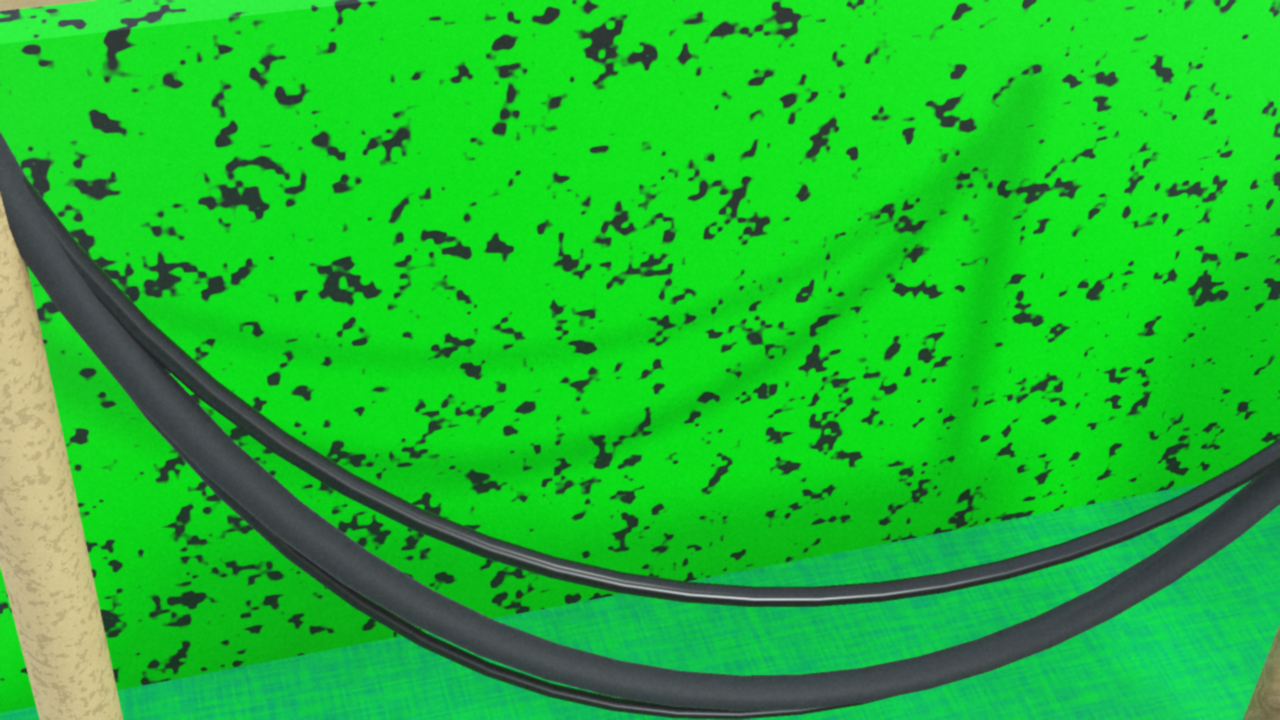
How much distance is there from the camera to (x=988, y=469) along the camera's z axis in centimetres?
91.2

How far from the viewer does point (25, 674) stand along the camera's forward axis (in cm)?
82.2

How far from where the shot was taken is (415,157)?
2.317ft

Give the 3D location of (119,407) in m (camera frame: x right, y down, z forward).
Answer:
(-0.196, 0.018, 0.743)

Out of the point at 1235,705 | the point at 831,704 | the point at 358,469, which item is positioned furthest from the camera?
the point at 1235,705

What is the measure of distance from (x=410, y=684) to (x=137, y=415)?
0.18m

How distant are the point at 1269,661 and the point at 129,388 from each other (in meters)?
0.43

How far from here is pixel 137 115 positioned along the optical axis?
2.174 feet

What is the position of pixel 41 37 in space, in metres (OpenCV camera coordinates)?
(-0.192, -0.104, 0.635)

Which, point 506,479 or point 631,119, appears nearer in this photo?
point 631,119

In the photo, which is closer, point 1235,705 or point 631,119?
point 631,119

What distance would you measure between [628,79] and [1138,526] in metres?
0.24

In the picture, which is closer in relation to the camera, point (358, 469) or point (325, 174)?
point (325, 174)

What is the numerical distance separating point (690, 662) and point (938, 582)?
0.807 ft

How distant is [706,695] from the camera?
65.1 centimetres

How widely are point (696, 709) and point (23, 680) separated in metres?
0.32

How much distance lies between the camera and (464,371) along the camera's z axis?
0.78m

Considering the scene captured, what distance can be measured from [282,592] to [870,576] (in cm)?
26.8

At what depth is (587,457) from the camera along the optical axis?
832 millimetres

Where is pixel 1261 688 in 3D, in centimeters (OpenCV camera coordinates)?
(22.8, 12.0, 72.4)

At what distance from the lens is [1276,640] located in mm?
709

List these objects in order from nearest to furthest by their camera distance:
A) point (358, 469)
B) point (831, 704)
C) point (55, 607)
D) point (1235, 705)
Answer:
point (55, 607)
point (831, 704)
point (358, 469)
point (1235, 705)

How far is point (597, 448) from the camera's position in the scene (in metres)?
0.83
